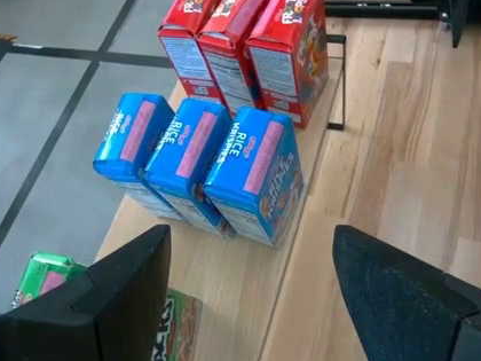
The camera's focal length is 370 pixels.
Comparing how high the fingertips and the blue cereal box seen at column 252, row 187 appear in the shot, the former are lower.
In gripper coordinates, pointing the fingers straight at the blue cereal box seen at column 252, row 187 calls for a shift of 0.009 m right and 0.034 m down.
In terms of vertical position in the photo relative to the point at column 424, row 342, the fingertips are further up.
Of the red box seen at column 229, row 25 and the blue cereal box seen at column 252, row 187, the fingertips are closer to the blue cereal box.
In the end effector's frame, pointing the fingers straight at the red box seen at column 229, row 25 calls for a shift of 0.006 m left and 0.070 m up.
